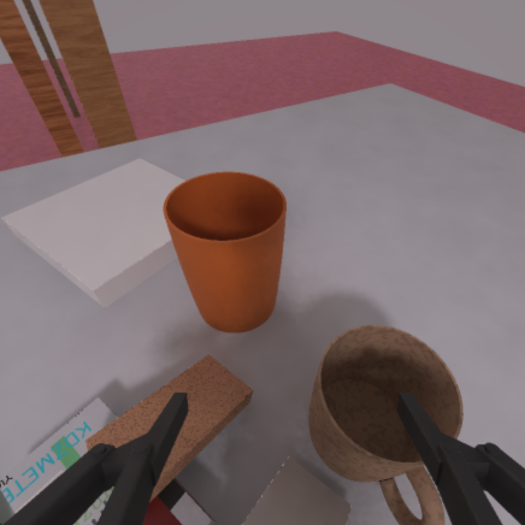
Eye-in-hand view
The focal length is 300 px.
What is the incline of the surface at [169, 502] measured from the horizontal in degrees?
0°.
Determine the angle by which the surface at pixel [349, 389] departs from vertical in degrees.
90°.
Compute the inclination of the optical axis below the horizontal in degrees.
45°.
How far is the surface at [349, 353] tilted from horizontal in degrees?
88°.
